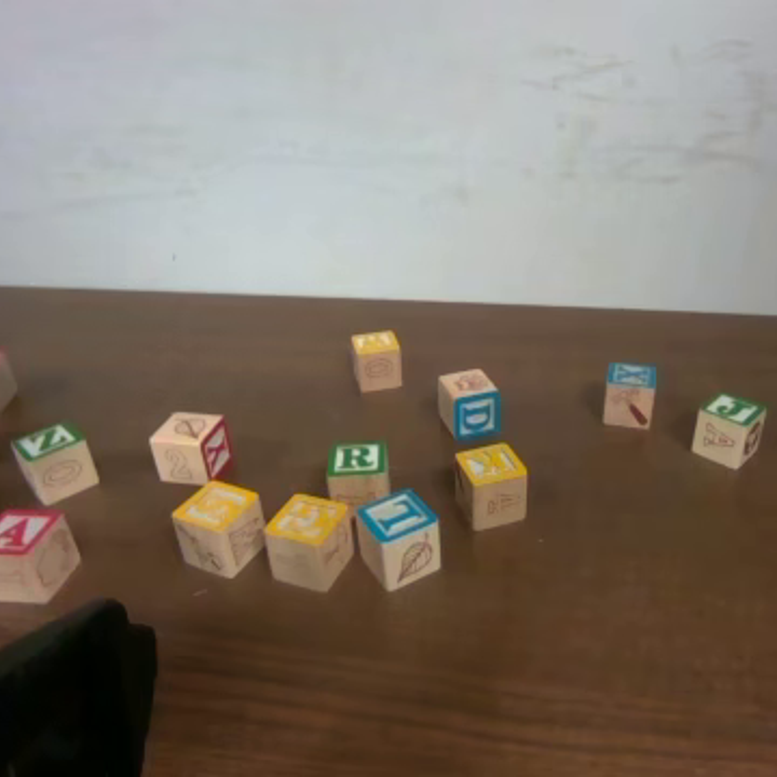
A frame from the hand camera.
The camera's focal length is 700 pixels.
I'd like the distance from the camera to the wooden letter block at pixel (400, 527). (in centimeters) 32.7 cm
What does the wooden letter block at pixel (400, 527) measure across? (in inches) 1.5 in
